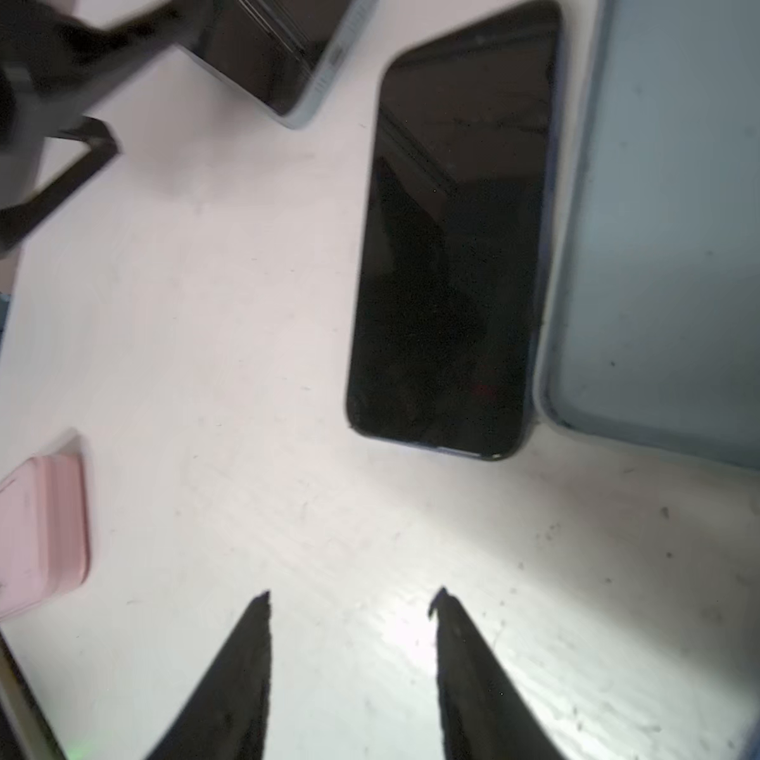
Q: need to line up on the small dark phone at [458, 225], how much each way
Answer in centimetres. Round it.
A: 4 centimeters right, 6 centimeters up
Q: am i left of the pink box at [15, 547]
(Y/N)
A: N
Q: Tell me the along-axis distance from the gripper's tips to the pink box. Answer in centimetres. Round it.
A: 14 centimeters
